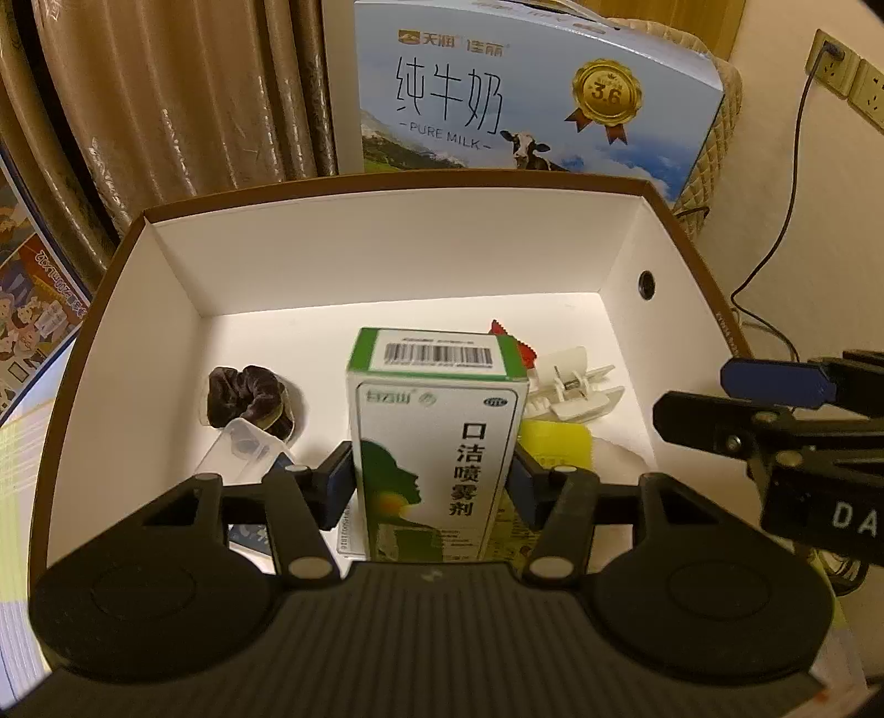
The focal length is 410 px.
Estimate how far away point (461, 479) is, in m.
0.13
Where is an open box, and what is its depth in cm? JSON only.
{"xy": [182, 271], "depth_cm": 26.0}
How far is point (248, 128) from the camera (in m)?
1.01
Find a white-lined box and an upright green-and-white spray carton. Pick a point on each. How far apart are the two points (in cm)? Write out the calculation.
White-lined box: at (398, 249), depth ≈ 27.1 cm
Upright green-and-white spray carton: at (436, 437), depth ≈ 11.9 cm
Offset across the image ≈ 9.7 cm
Depth offset = 27.1 - 11.9 = 15.2 cm
Distance = sqrt(offset across the image^2 + depth offset^2) = sqrt(9.7^2 + 15.2^2) = 18.0 cm
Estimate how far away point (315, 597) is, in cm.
5.2
